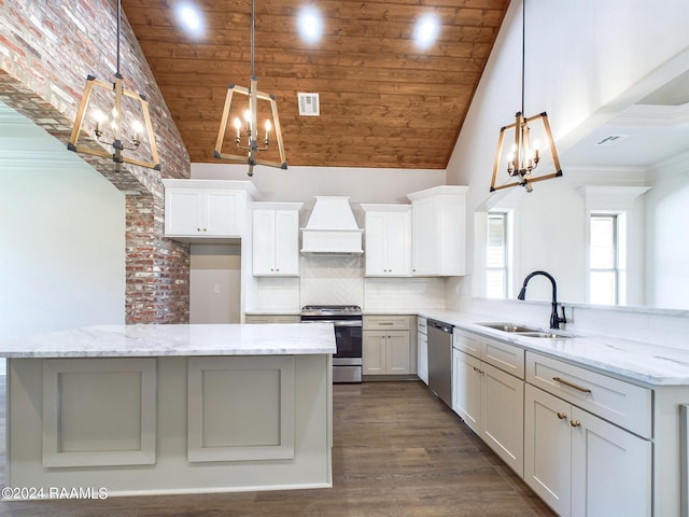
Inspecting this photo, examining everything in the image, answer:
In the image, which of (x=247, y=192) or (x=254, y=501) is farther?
(x=247, y=192)

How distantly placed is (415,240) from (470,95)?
1909mm

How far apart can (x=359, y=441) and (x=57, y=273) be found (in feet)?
14.6

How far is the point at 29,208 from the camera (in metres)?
4.22

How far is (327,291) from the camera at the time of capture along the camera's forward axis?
455 cm

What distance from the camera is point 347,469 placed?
87.2 inches

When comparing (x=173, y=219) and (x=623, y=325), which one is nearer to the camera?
(x=623, y=325)

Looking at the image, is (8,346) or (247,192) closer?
(8,346)

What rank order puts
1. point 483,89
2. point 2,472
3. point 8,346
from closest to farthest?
1. point 8,346
2. point 2,472
3. point 483,89

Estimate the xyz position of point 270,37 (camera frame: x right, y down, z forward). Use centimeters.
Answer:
(-78, -234, 335)

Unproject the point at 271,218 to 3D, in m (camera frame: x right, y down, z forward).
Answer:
(-0.96, -0.53, 4.20)

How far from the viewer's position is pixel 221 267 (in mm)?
4523

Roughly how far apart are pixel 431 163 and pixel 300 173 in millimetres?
1943

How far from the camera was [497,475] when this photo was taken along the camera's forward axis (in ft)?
7.06

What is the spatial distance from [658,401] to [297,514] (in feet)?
6.00

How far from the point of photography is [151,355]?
1.73 metres

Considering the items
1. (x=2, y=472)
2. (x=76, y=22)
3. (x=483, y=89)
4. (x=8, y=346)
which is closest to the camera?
(x=8, y=346)

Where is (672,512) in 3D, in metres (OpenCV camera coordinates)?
(1.28, 0.99, 1.24)

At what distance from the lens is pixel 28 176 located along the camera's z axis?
4.21 metres

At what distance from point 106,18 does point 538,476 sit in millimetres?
4868

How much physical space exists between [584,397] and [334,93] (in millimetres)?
3746

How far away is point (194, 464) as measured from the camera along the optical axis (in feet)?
6.33

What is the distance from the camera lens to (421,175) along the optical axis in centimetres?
480
